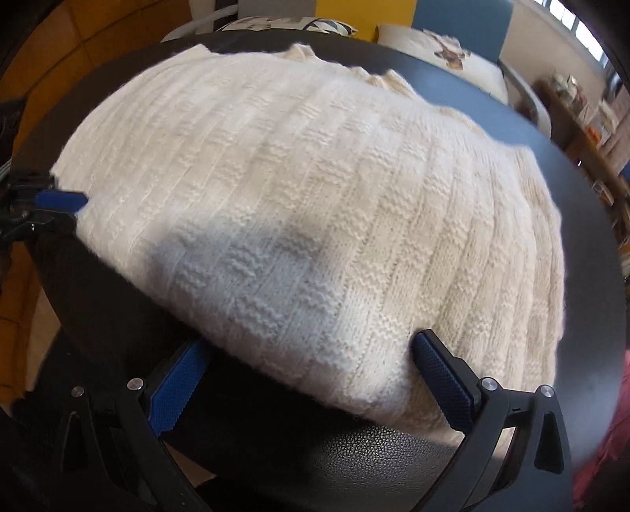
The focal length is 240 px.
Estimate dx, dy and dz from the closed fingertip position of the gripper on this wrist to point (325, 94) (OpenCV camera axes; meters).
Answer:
(0.009, -0.148, 0.005)

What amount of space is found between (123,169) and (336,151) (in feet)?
0.447

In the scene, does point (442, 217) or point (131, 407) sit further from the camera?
point (442, 217)

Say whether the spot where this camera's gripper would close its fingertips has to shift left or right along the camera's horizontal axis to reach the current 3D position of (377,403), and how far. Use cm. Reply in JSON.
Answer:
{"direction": "right", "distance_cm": 2.8}

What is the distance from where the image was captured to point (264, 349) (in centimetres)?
9.2

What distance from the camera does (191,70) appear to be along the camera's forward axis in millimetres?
149

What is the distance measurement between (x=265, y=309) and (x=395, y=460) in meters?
0.116

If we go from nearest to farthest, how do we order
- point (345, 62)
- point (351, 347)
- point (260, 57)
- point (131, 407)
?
point (131, 407) < point (351, 347) < point (260, 57) < point (345, 62)

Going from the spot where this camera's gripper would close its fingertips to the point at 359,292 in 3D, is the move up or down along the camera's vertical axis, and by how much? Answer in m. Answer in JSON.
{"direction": "up", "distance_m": 0.024}

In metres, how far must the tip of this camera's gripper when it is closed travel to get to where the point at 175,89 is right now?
0.201

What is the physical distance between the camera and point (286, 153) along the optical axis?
11.3 centimetres

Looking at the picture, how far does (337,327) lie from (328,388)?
0.088 ft

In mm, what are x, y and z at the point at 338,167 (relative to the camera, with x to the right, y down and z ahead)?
(13, -46, 111)

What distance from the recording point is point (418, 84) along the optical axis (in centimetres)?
23.0

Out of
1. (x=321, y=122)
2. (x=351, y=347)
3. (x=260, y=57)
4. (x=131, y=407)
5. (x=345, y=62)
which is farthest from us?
(x=345, y=62)

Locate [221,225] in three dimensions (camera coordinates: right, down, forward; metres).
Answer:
(-0.040, -0.016, 0.103)

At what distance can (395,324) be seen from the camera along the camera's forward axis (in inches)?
3.86

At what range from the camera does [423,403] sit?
0.088 metres

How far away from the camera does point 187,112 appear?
0.401ft

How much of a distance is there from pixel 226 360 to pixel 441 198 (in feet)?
0.466

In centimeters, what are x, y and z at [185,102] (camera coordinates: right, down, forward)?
(-8.7, -11.1, 12.6)

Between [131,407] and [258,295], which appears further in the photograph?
[258,295]

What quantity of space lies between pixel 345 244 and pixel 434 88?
297mm

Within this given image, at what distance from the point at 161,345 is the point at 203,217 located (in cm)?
8.0

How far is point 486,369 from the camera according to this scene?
0.088m

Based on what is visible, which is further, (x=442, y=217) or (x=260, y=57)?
(x=260, y=57)

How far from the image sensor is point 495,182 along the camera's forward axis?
120mm
